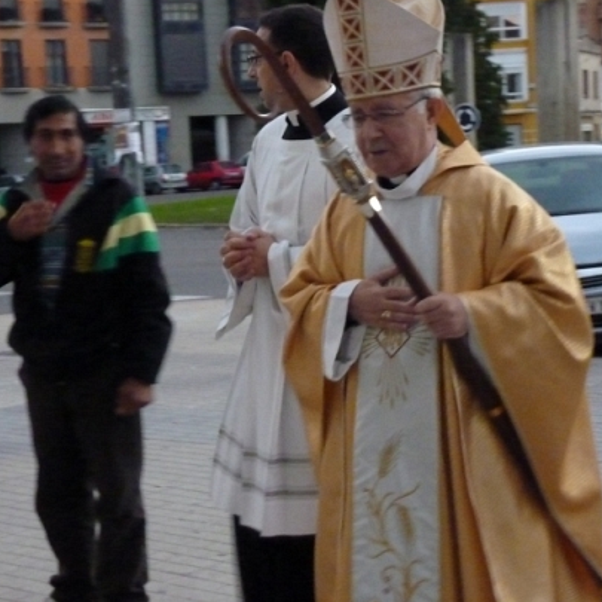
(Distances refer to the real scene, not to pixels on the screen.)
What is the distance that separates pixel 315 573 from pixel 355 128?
3.84 ft

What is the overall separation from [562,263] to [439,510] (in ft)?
2.11

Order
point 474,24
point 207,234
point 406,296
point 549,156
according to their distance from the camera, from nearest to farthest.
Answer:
1. point 406,296
2. point 549,156
3. point 207,234
4. point 474,24

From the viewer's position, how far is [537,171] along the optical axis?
1295 cm

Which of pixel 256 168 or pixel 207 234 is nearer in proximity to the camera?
pixel 256 168

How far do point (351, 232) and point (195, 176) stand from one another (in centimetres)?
5945

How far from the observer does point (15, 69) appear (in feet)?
221

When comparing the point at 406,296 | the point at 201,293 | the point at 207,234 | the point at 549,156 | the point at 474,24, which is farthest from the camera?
the point at 474,24

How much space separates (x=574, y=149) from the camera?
13.3 metres

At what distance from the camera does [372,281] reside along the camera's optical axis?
140 inches

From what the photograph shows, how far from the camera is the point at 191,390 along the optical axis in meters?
10.8

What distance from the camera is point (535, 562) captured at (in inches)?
137

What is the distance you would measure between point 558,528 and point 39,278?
2.25 m

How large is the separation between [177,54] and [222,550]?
64792 mm

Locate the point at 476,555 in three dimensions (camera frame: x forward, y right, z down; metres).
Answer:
(3.47, 0.40, 0.59)

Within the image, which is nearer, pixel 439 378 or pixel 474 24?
pixel 439 378

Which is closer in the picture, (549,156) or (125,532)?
(125,532)

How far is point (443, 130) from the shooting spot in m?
3.74

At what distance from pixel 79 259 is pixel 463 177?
1.86 meters

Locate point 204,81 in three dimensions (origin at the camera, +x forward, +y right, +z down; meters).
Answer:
(71.19, -4.54, -10.33)

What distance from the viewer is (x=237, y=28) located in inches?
150

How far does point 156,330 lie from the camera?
201 inches

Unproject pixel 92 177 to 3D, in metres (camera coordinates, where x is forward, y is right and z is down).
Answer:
(5.17, -0.71, -0.42)
